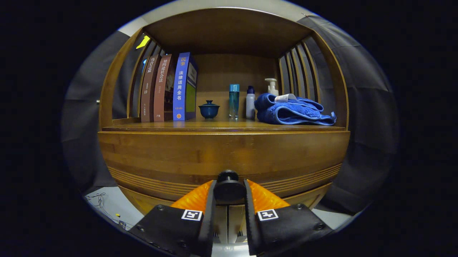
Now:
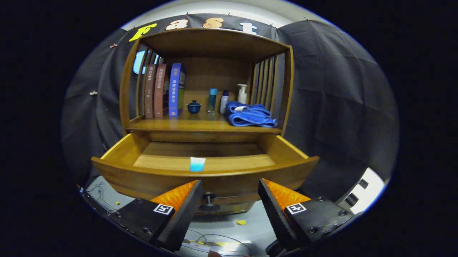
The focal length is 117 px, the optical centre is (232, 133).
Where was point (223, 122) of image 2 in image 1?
[257, 122]
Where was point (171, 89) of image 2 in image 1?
[177, 82]
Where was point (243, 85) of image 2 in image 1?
[272, 80]
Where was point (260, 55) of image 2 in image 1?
[284, 43]
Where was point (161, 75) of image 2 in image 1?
[164, 67]
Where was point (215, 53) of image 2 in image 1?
[231, 45]
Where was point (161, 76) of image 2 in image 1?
[164, 68]
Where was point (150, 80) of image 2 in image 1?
[150, 72]
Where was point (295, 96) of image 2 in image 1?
[324, 98]
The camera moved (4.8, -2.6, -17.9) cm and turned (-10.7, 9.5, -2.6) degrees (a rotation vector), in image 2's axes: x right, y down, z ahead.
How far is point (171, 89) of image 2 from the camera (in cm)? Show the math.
Same point in image 1: (177, 82)
Lens distortion: too large to triangulate
Depth ≈ 40.7 cm
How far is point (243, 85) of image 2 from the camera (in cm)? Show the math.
Same point in image 1: (272, 80)
Lens distortion: too large to triangulate
Depth ≈ 53.2 cm
